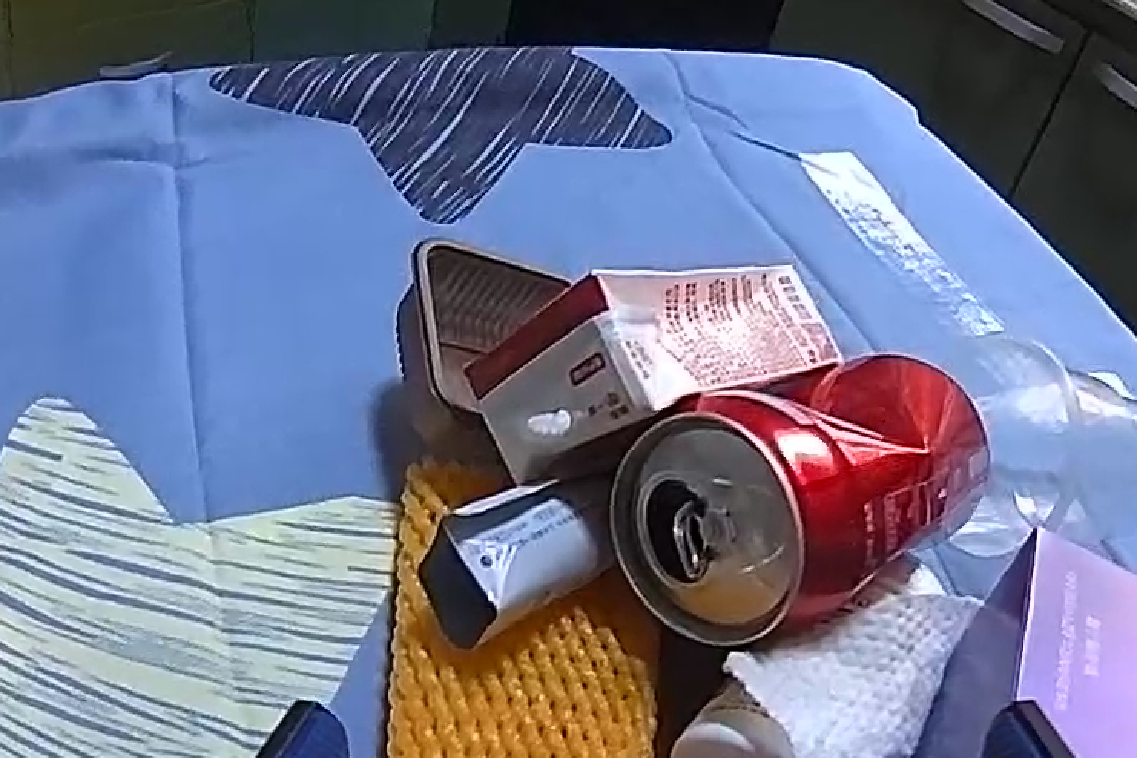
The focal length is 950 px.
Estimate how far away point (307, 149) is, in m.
0.38
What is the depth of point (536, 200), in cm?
40.2
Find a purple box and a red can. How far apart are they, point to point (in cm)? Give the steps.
Purple box: at (1074, 634), depth ≈ 19.2 cm
Red can: at (760, 510), depth ≈ 20.7 cm
Gap in the image plane ≈ 7.5 cm
Depth gap = 20.7 − 19.2 = 1.5 cm
Straight-line distance = √(gap in the image plane² + depth gap²) = √(7.5² + 1.5²) = 7.6 cm
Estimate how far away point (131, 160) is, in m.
0.35
